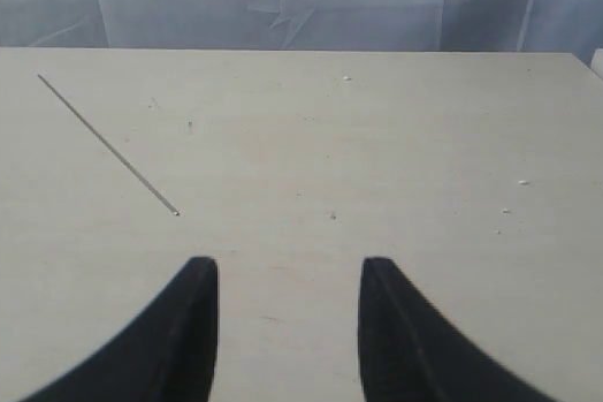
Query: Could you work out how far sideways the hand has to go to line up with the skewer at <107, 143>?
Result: Left by 6.2 inches.
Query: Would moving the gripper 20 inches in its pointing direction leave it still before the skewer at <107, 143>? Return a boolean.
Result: False
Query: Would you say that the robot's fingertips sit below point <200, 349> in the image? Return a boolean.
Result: False.
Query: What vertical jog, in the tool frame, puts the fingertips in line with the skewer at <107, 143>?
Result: Down by 3.9 inches.
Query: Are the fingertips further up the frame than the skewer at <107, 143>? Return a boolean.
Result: False.
